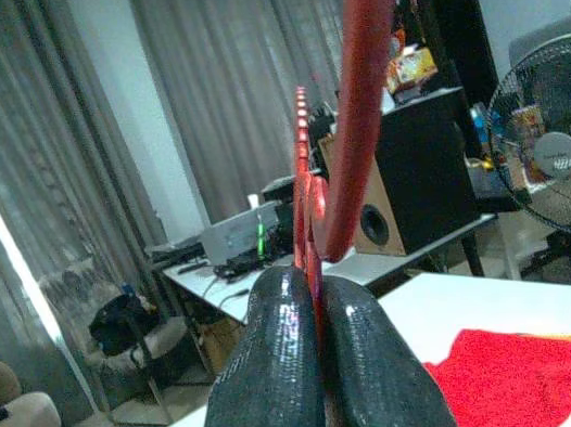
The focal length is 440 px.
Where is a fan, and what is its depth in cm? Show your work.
Pixel: (554, 110)
Edge pixels: (554, 39), (554, 227)
Apparent span = 227 - 39 = 188 px
True span ≈ 40.7 cm
Distance = focal length * true span / apparent span = 440 * 40.7 / 188 = 95.3 cm
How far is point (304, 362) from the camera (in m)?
0.06
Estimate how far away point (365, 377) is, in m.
0.06
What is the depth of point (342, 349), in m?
0.07
